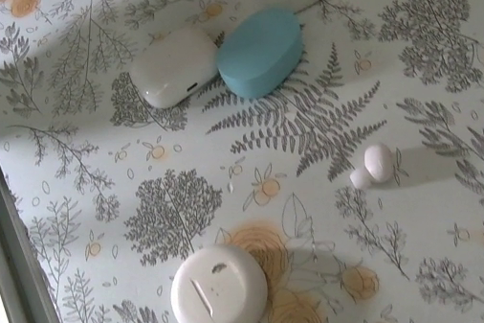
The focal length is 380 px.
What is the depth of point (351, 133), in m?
0.221
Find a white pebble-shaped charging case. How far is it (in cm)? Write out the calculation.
Location: (218, 290)
Opposite edges: (171, 293), (267, 293)
Size in the image = 267 - 171 = 96 px
Physical size ≈ 4.8 cm
Distance from the camera = focal length × physical size / size in the image = 380 × 4.8 / 96 = 19.0 cm
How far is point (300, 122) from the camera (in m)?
0.231
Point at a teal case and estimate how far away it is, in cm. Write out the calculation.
Location: (261, 52)
Opposite edges: (227, 86), (295, 17)
Size in the image = √((295 - 227)² + (86 - 17)²) = 97 px
Physical size ≈ 6.0 cm
Distance from the camera = focal length × physical size / size in the image = 380 × 6.0 / 97 = 23.5 cm
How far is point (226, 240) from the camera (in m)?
0.213
